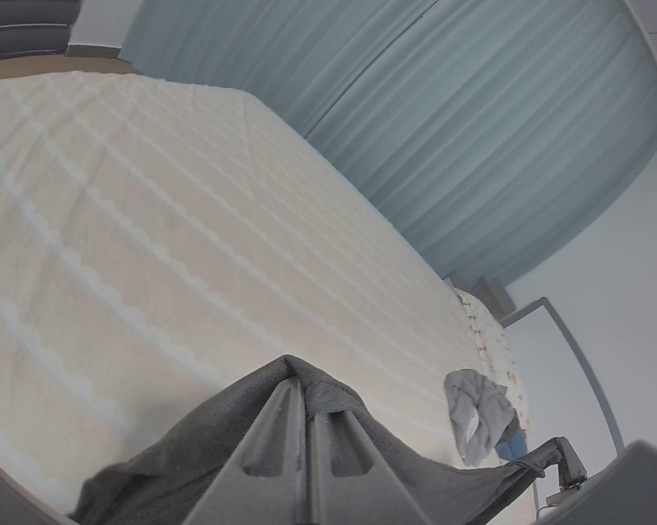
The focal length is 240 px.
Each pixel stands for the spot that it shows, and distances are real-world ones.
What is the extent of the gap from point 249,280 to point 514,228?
5.680 feet

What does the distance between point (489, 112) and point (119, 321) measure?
1.610 meters

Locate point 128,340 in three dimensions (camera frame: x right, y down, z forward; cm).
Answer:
(-16.7, 6.7, 15.6)

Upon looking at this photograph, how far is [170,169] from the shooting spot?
30.5 centimetres

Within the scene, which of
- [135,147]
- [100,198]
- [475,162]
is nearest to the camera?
[100,198]

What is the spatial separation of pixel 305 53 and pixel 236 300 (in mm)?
1367

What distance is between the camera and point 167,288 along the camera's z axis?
211 mm

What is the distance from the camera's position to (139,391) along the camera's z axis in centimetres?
14.1

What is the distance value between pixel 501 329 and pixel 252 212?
1587 millimetres

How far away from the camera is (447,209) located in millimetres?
1351

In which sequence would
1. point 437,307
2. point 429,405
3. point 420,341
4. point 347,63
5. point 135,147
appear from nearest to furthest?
point 135,147 → point 429,405 → point 420,341 → point 437,307 → point 347,63

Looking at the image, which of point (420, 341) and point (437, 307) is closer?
point (420, 341)

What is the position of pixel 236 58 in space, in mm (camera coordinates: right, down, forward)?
(-498, -1175, 1045)

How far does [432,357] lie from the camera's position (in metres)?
0.581

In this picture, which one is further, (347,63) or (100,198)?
(347,63)

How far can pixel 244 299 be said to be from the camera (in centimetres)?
27.8

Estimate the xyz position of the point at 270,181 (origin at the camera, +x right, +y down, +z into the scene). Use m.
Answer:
(-0.130, -0.186, 0.521)

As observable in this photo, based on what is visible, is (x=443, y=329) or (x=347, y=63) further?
(x=347, y=63)

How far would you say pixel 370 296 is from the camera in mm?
524

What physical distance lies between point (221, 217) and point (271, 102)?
1192 millimetres

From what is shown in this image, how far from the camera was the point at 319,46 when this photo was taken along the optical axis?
98.3cm

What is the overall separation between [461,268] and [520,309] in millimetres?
494

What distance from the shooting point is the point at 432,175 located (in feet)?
4.144
